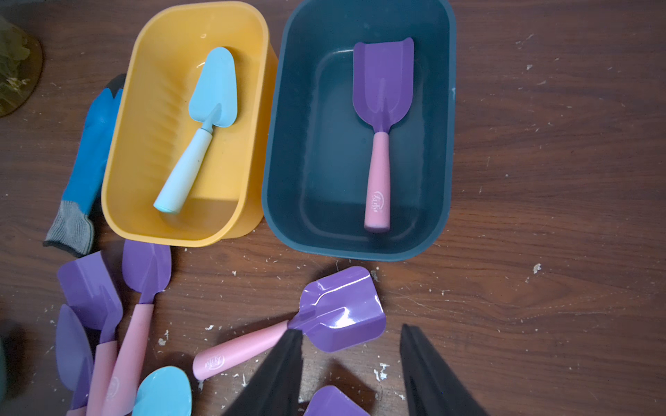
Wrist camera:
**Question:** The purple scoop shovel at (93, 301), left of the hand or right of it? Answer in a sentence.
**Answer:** Horizontally, the purple scoop shovel at (93, 301) is offset from the gripper to the left.

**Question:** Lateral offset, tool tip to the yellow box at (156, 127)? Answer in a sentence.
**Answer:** I need to move sideways to line up with the yellow box, and the move is 23.0 centimeters left.

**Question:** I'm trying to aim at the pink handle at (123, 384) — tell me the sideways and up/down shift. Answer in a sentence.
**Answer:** Relative to where the gripper currently aims, the pink handle at (123, 384) lies 23.3 centimeters left and 17.9 centimeters down.

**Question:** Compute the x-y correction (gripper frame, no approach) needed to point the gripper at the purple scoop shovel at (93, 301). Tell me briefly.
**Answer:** Move the gripper 30.7 centimeters left and 13.5 centimeters down.

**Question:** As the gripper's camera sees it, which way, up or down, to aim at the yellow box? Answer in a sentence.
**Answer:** From the wrist cam's viewpoint, getting the tool on the yellow box means going up.

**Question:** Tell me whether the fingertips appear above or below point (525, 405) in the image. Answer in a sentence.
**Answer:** The fingertips appear above point (525, 405) in the image.

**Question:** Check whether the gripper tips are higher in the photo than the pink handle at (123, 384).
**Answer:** Yes.

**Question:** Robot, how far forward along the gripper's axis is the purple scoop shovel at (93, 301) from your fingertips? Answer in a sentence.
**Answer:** The along-axis distance from the fingertips to the purple scoop shovel at (93, 301) works out to 14.5 centimeters.

